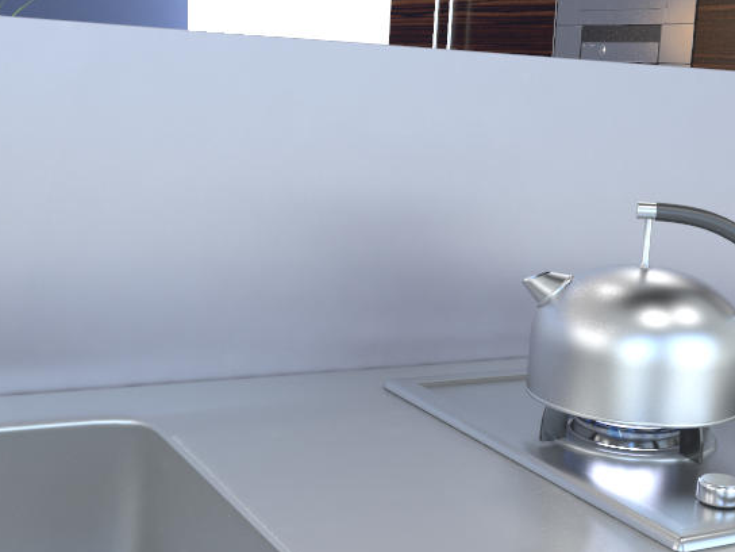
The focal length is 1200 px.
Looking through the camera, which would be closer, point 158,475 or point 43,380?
point 158,475

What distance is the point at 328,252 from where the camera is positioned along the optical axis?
142 centimetres

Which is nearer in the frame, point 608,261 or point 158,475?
point 158,475

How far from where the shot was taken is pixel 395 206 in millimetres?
1450

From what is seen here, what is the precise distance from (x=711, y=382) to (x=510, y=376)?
1.15ft

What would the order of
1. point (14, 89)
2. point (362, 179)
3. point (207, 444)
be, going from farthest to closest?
point (362, 179) → point (14, 89) → point (207, 444)

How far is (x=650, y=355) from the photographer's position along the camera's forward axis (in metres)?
1.10

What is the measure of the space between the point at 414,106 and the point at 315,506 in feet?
1.96

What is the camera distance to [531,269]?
155 centimetres

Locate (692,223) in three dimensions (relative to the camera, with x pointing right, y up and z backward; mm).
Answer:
(323, 52, -1174)

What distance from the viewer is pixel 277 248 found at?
4.57ft

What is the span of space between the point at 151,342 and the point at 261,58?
338 millimetres

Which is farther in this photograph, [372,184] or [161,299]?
[372,184]

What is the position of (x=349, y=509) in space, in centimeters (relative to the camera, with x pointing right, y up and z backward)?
(-1, -19, -100)

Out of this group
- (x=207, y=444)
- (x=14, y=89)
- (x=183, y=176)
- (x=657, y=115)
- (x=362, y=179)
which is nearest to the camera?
(x=207, y=444)

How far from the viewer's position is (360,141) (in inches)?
55.7

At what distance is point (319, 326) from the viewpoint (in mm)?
1434

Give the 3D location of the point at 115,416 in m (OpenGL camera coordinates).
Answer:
(-0.25, -0.14, -1.23)

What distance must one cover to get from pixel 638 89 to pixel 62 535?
0.91m

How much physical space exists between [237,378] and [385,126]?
1.13 feet

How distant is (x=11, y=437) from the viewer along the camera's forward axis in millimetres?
1187

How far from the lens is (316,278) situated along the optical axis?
1.42m

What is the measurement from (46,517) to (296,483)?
12.2 inches
